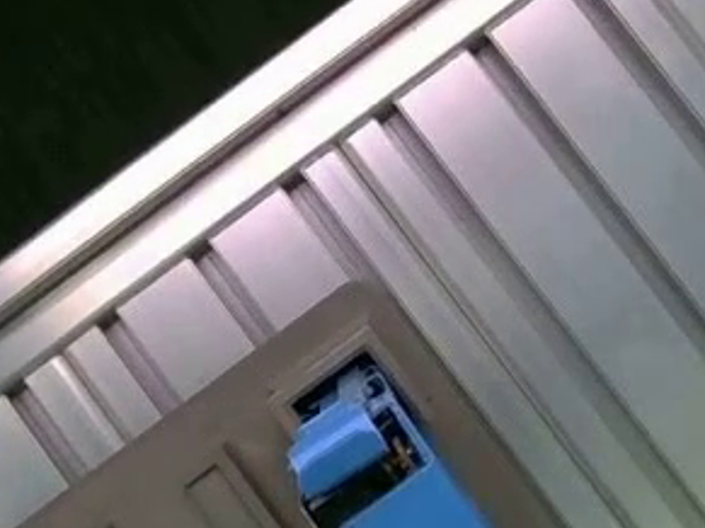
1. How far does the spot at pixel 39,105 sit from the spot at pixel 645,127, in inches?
About 37.8 in apart.
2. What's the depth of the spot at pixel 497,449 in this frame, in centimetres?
32.3 cm from the camera.
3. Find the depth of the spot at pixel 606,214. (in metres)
0.331 m from the camera.
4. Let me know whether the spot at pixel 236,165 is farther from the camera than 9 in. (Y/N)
Y
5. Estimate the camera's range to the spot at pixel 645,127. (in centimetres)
Estimated at 33.0 cm.
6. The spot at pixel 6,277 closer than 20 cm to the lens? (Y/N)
N
